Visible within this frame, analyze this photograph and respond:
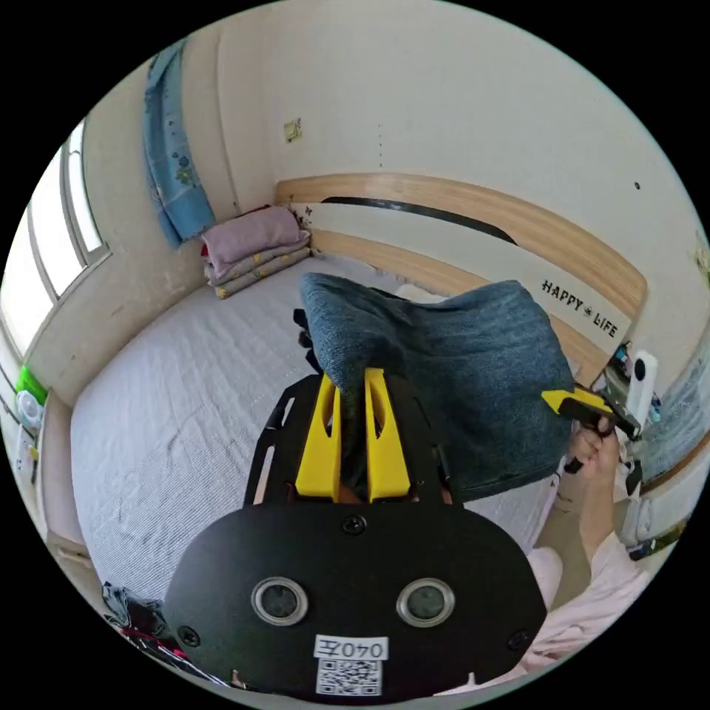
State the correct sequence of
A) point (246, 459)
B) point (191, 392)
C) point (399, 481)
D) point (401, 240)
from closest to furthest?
point (399, 481), point (246, 459), point (191, 392), point (401, 240)

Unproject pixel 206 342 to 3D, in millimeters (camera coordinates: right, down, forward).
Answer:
(-708, -90, 826)

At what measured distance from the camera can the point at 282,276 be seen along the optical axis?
3.674ft

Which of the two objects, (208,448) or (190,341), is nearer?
(208,448)

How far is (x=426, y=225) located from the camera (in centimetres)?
71.9

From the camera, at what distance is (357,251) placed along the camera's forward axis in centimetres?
101.7

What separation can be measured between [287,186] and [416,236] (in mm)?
994

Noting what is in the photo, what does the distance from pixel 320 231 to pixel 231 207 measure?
2.331 feet

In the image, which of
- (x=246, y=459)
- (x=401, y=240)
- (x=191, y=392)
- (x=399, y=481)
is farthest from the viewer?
(x=401, y=240)

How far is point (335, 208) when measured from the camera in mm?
943

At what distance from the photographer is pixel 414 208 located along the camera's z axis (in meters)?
0.706

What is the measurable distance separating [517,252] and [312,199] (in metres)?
1.106

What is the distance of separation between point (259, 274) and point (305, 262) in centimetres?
29.5

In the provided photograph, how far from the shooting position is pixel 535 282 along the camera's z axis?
0.551m

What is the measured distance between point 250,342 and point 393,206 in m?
0.853

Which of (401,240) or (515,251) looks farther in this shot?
(401,240)

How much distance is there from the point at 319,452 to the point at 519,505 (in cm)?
64.9

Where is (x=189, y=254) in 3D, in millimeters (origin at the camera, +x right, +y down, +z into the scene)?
(-1145, -730, 1027)

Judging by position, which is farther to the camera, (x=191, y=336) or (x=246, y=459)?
(x=191, y=336)

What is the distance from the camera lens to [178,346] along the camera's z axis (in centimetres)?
82.8

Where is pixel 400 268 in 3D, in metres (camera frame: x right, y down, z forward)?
(0.203, -0.440, 0.917)

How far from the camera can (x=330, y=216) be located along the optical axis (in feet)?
3.251

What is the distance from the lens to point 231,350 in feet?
2.568
